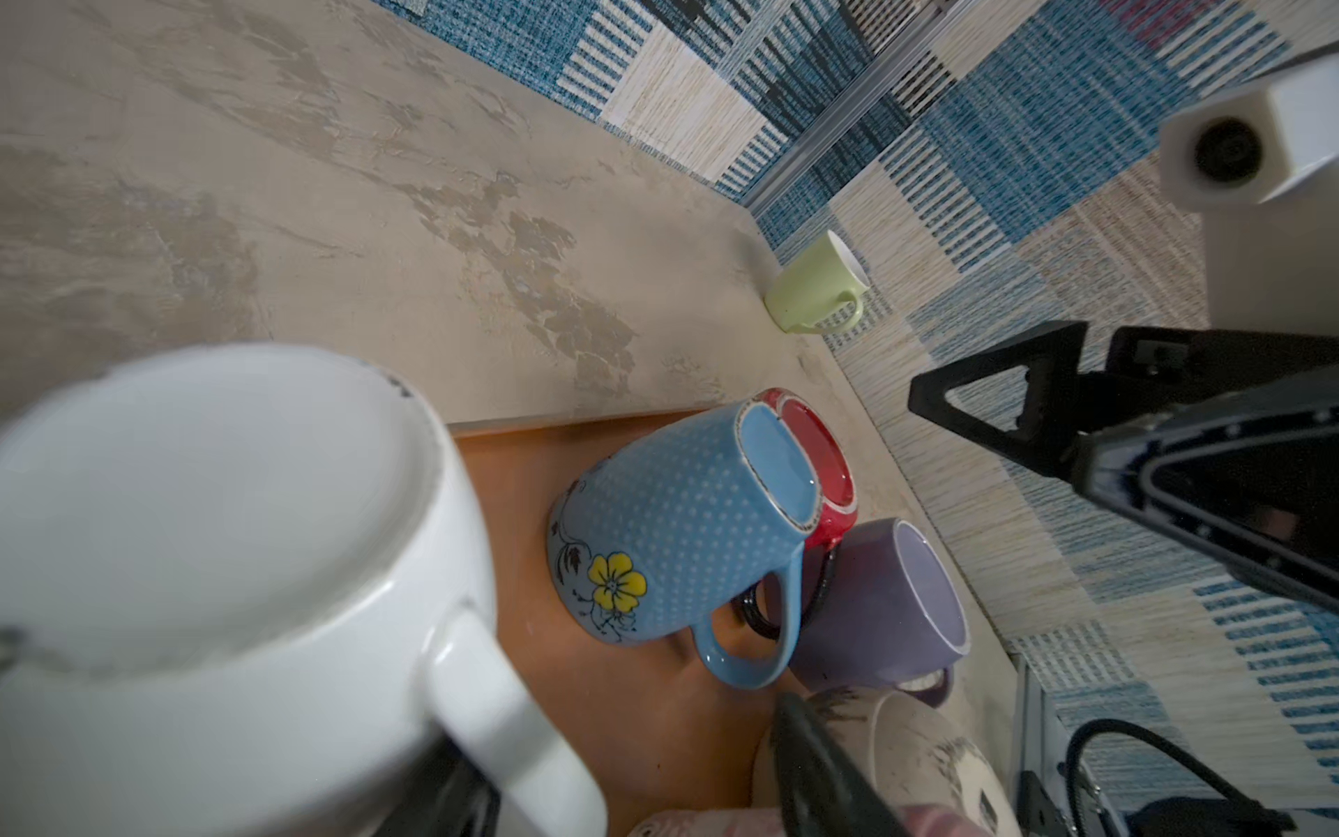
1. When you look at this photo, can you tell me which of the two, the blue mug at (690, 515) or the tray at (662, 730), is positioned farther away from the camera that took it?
tray
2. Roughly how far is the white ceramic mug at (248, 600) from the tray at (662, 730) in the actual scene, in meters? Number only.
0.202
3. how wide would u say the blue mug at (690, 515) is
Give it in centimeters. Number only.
11.1
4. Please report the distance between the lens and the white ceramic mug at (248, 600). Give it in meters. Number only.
0.055
